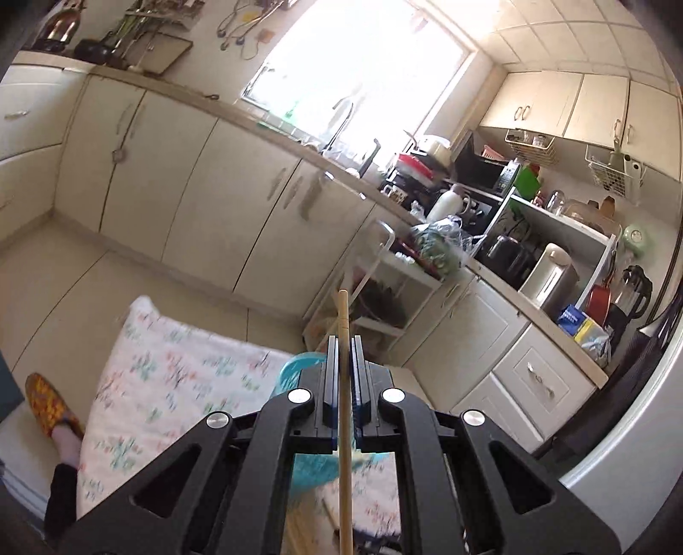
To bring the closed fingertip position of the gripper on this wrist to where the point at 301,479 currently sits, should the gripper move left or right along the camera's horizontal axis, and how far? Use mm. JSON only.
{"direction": "left", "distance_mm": 36}

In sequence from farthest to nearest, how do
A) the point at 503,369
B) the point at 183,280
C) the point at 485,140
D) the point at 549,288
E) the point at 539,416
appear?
the point at 485,140 > the point at 183,280 > the point at 549,288 > the point at 503,369 > the point at 539,416

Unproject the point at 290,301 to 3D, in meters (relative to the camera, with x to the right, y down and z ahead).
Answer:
(-0.233, 0.115, 1.234)

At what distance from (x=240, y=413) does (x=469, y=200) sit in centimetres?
131.9

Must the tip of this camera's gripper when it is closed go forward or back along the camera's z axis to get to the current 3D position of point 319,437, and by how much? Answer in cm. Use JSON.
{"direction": "back", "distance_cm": 6.7}

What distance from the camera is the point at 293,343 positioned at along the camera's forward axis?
1.240 m

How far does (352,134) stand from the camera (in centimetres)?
148.7

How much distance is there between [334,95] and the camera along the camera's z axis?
4.344ft

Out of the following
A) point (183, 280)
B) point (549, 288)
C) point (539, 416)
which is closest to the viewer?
point (539, 416)

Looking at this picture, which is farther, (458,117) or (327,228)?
(458,117)

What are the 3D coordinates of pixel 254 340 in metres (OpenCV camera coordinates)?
(-0.378, 0.279, 1.099)

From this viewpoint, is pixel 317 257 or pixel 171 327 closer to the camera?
pixel 171 327

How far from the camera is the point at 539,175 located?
1.230 metres

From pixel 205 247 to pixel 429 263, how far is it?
3.020ft

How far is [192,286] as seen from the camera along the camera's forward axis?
3.504 ft

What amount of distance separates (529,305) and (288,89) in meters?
1.602

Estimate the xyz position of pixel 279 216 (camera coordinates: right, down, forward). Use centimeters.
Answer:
(-24.1, -24.5, 102.5)

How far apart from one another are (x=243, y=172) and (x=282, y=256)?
0.396 m

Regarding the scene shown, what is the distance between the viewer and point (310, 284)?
1.218 m

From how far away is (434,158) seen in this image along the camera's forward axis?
1.353m

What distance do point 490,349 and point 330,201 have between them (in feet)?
2.587

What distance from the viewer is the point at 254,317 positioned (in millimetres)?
1216

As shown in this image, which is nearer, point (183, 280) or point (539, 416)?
point (539, 416)

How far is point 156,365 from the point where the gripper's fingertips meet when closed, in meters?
0.307

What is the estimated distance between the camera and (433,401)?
0.913 meters

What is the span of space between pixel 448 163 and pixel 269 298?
123.7 cm

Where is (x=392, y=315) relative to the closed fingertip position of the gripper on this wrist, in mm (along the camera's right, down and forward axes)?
(240, 141, 1051)
